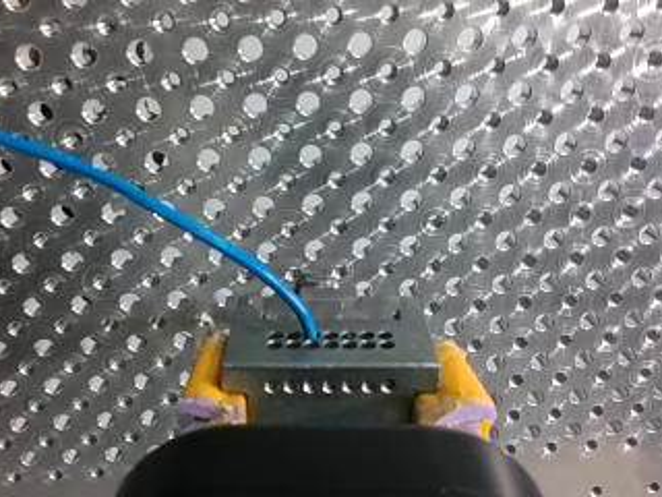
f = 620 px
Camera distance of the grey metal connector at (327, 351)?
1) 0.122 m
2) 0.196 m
1) 0.122 m
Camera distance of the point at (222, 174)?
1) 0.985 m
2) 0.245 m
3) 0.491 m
2) 0.245 m
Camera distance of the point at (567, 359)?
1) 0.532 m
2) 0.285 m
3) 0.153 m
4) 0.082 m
2) 0.285 m
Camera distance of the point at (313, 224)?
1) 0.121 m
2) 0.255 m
2) 0.255 m
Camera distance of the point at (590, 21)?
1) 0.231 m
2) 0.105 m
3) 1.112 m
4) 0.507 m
1) 0.231 m
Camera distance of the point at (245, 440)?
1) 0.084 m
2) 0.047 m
1) 0.084 m
